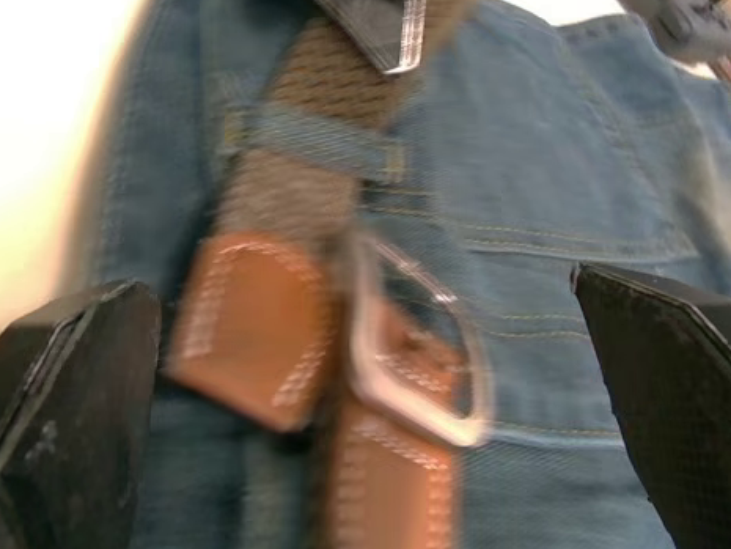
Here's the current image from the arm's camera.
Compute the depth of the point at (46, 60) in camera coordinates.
13.9 cm

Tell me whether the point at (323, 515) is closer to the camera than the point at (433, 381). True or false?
true

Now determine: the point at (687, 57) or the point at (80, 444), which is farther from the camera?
the point at (687, 57)

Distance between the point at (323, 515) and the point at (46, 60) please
11.9 cm

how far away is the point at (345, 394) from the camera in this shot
11.9 cm

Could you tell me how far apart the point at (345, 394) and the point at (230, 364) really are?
2.2 cm

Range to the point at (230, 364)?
11.5 cm

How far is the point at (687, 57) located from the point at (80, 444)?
53.1 cm

